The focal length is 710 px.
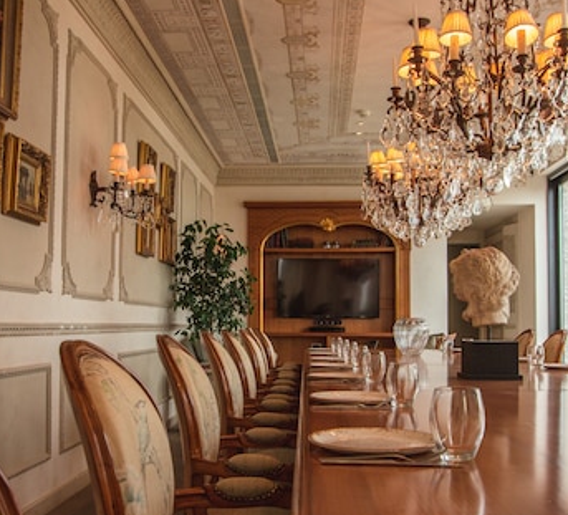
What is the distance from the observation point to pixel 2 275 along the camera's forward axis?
9.40 ft

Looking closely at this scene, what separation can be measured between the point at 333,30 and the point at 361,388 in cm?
327

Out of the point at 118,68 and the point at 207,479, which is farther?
the point at 118,68

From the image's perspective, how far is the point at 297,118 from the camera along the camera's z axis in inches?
262

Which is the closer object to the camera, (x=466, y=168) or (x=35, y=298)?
(x=35, y=298)

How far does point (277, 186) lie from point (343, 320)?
1841 mm

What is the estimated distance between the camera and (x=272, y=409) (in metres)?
2.75

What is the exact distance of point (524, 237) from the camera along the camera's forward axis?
28.7ft

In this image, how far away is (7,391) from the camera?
2.90 m

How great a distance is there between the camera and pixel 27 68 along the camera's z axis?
10.2ft

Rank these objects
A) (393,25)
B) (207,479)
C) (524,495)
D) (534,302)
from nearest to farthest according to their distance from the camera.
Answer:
1. (524,495)
2. (207,479)
3. (393,25)
4. (534,302)

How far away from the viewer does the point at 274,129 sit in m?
7.04

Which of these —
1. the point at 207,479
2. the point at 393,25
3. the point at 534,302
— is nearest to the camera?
the point at 207,479

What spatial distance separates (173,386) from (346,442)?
2.07 feet

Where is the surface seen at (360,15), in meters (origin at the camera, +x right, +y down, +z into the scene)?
(0.48, -1.50, 4.48)

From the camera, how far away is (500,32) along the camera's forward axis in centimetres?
315

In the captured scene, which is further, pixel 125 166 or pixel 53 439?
pixel 125 166

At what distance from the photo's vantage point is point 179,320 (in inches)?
268

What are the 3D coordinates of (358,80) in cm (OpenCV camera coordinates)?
(59, -139, 566)

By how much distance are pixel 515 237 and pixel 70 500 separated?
284 inches

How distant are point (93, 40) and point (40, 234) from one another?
1.36m

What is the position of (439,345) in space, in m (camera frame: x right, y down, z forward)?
(1.07, 0.61, 4.82)

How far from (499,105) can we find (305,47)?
2.33m
